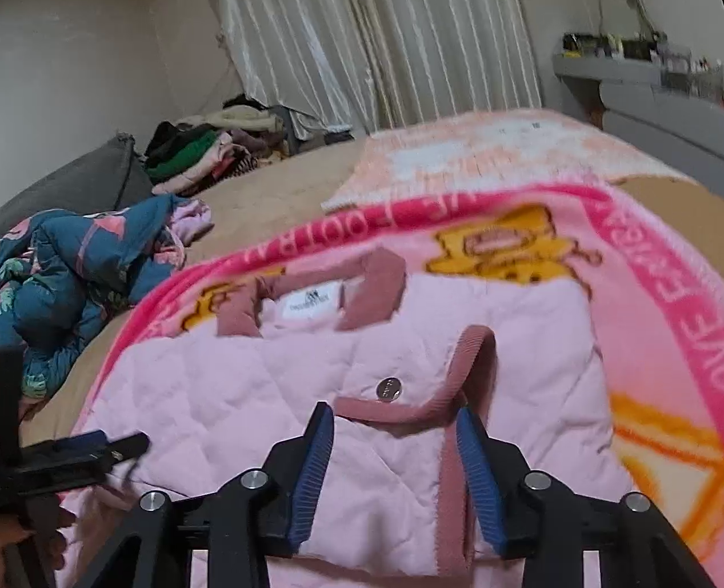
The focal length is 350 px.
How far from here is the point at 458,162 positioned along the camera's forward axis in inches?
30.38

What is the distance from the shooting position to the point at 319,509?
160mm

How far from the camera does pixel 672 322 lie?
0.750 ft

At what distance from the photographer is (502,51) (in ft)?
6.296

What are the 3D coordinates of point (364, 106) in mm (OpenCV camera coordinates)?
(-11, -1344, 2259)

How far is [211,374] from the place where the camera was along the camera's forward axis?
0.272 meters

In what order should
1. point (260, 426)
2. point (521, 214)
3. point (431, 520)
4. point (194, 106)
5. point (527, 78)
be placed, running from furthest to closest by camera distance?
point (194, 106) > point (527, 78) > point (521, 214) > point (260, 426) > point (431, 520)

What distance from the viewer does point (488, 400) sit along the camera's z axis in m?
0.190

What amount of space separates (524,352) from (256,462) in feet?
0.602

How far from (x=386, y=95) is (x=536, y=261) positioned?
2.281 m

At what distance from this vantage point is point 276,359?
0.851ft

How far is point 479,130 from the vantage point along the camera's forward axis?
1.038 m

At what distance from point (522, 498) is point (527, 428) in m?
0.118

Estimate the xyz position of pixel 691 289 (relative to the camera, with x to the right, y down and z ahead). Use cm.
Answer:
(33.6, -1.5, 24.2)

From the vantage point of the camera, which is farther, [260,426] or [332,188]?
[332,188]

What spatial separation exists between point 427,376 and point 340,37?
101.36 inches

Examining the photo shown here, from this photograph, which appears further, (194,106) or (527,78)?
(194,106)

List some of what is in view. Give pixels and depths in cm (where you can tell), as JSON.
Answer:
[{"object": "sleeve cuff", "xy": [432, 408], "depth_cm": 17.6}, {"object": "cluttered grey shelf", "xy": [660, 88]}, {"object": "jacket", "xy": [215, 402], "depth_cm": 24.3}]
